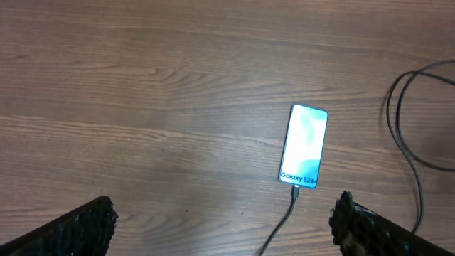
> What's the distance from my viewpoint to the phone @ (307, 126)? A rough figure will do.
0.46 m.
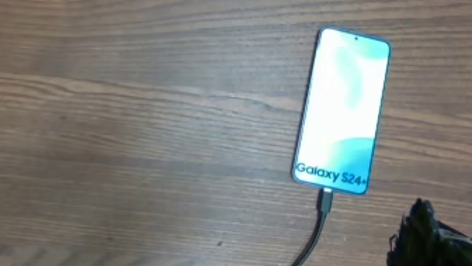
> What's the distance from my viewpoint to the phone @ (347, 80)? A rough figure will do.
0.46 m.
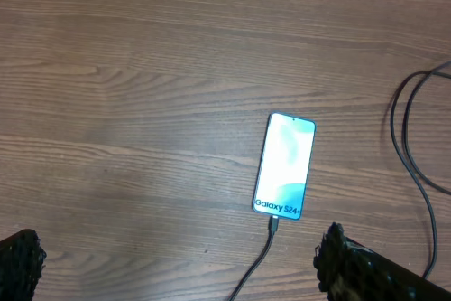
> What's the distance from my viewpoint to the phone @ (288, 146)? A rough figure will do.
0.46 m.
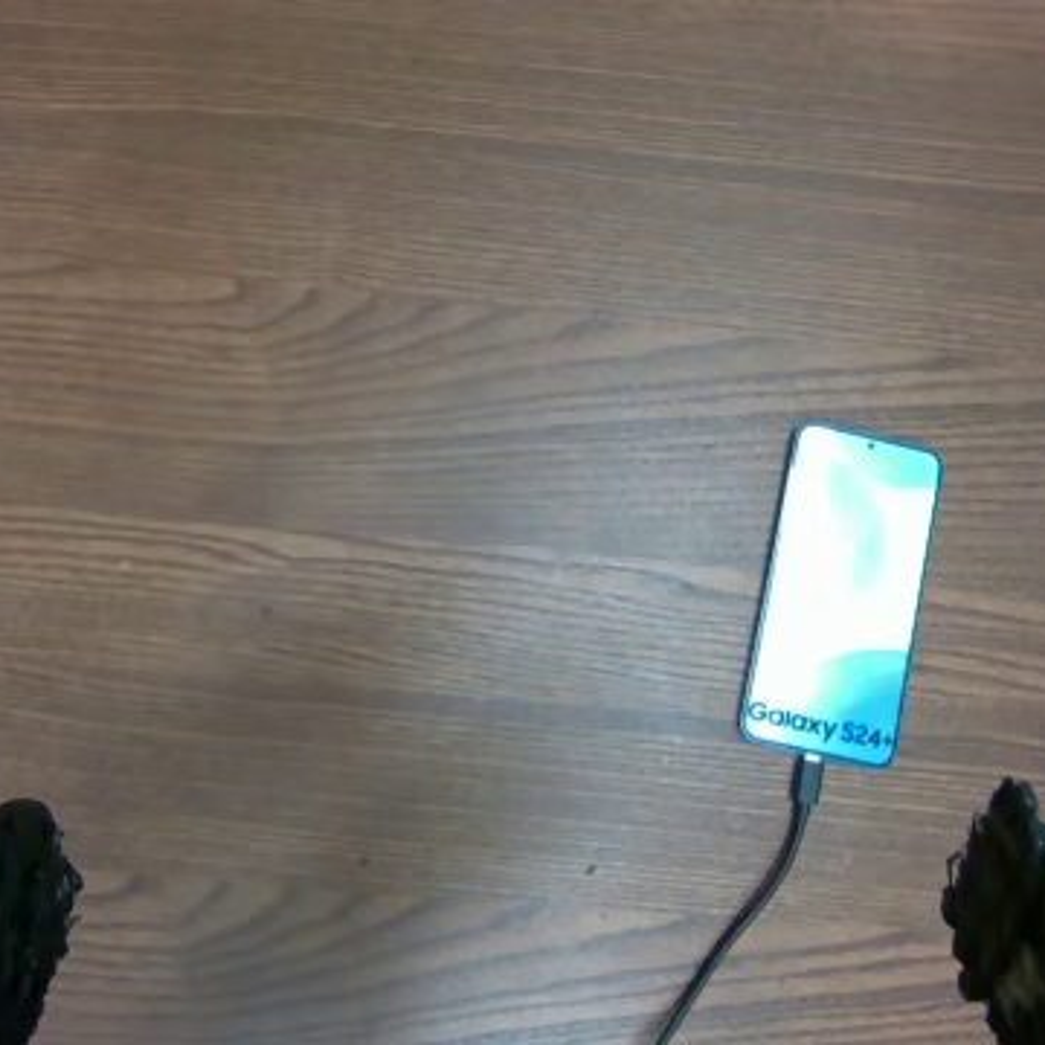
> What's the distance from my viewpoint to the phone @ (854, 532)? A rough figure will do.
0.46 m.
